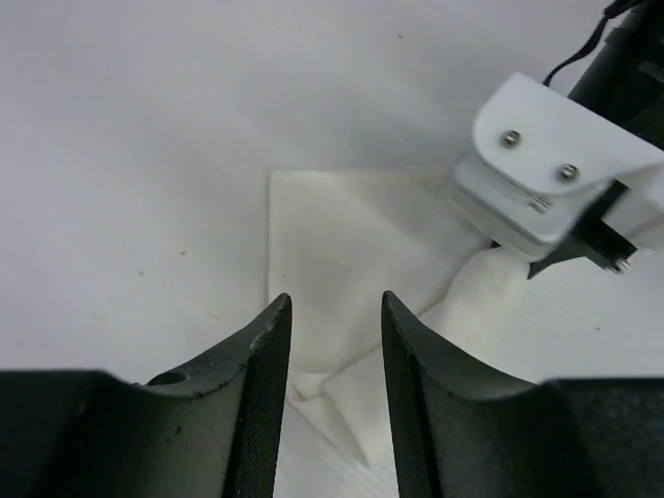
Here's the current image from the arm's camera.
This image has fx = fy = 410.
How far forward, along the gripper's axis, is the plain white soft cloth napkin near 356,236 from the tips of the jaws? 11 centimeters more.
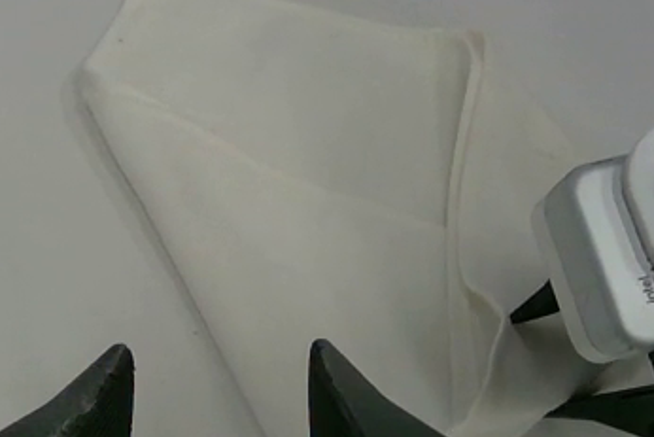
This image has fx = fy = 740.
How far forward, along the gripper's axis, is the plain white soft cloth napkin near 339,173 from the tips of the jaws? 19 centimeters more.
